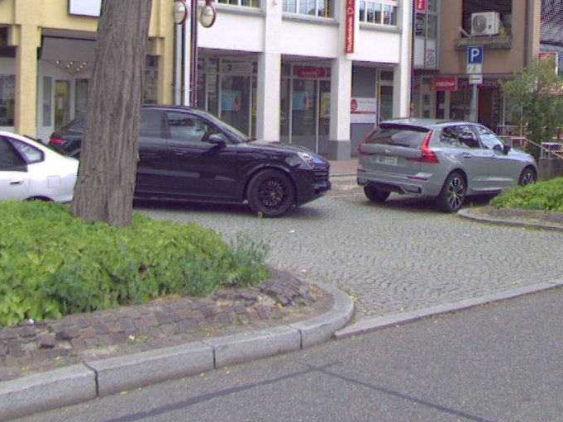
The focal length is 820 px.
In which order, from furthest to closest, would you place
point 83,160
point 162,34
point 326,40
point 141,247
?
1. point 326,40
2. point 162,34
3. point 83,160
4. point 141,247

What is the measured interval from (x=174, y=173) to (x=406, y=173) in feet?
14.4

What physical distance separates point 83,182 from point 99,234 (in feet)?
2.72

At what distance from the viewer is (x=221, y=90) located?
2537cm

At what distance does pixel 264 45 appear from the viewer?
23.0m

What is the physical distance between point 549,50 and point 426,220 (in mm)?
17238

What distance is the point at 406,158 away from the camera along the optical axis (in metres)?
15.1

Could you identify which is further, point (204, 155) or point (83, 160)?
point (204, 155)

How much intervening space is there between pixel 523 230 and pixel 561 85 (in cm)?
1517

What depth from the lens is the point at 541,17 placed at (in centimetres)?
2828

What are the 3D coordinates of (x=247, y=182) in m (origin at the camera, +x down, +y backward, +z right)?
(-0.47, -13.52, -0.57)

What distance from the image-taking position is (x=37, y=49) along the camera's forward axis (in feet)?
59.3

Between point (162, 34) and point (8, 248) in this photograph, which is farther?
point (162, 34)

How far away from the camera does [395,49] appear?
2708 cm

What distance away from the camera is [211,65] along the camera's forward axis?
84.0ft

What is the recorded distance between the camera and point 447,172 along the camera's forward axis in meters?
15.0

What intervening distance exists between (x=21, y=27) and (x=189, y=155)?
7.02 meters

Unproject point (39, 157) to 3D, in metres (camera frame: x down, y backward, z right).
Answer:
(-0.62, -9.70, -2.91)

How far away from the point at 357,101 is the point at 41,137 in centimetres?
2062

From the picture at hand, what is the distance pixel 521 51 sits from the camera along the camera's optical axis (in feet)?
94.0

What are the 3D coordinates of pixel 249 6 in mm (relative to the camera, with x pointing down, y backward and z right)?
(-5535, -22579, -898)

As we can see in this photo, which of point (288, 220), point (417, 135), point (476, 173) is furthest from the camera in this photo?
point (417, 135)

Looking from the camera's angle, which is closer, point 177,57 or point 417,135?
point 417,135
